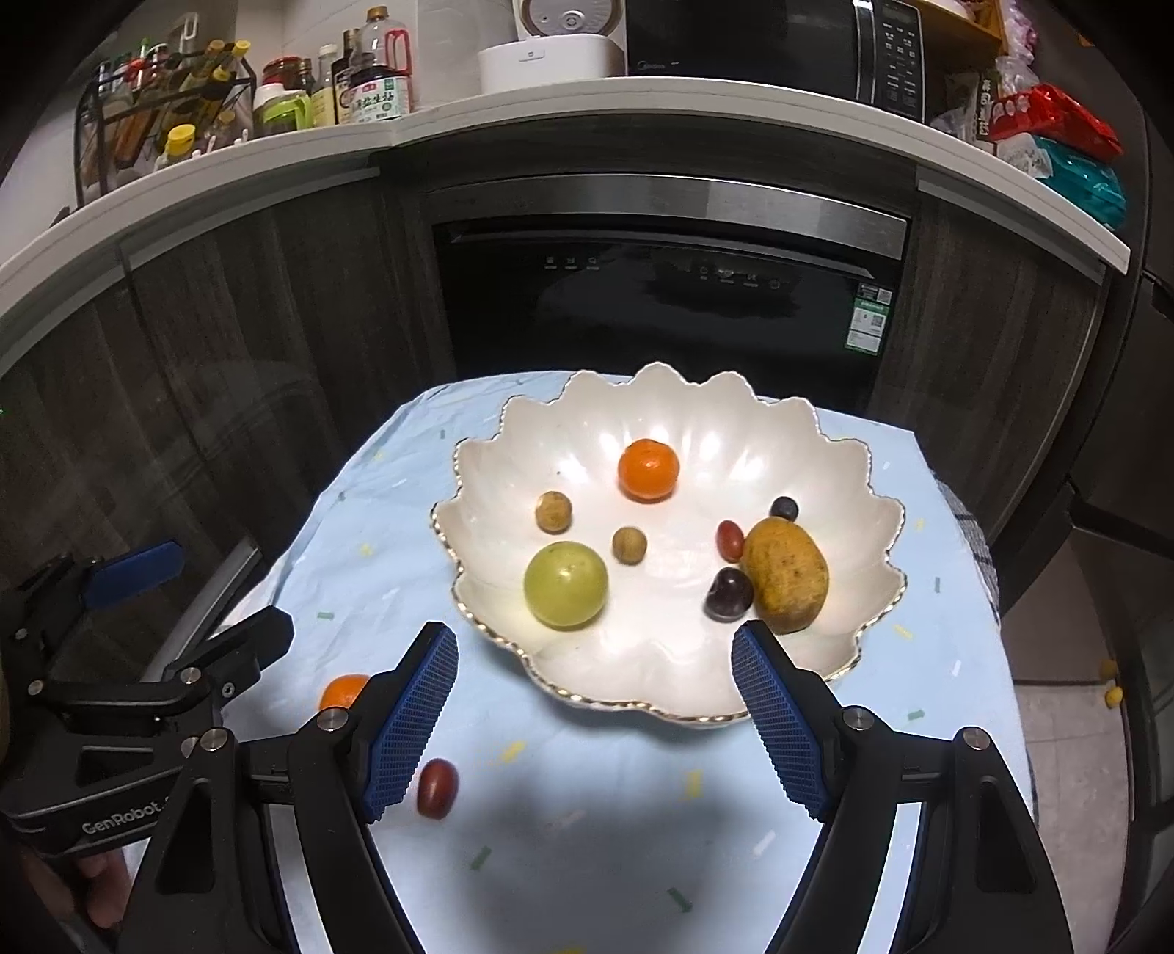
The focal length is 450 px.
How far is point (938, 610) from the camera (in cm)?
24.5
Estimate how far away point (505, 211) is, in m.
0.46
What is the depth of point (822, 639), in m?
0.22
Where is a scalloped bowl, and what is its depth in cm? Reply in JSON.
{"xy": [654, 654], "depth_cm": 24.2}
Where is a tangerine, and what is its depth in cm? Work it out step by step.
Position in the image: (650, 468)
Endpoints: (638, 500), (657, 442)
Size in pixels = √((657 - 638)² + (500 - 442)²) = 61 px
Actual size ≈ 4.3 cm
Distance from the camera = focal length · actual size / size in pixels = 450 · 4.3 / 61 = 31.7 cm
